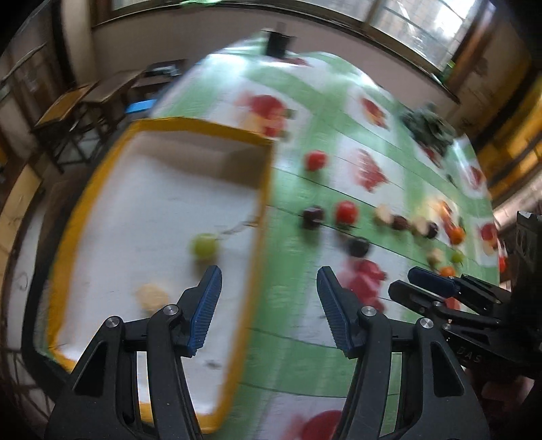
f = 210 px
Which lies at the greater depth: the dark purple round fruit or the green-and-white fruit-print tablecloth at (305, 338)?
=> The dark purple round fruit
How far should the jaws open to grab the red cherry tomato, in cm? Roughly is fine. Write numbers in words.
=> Three centimetres
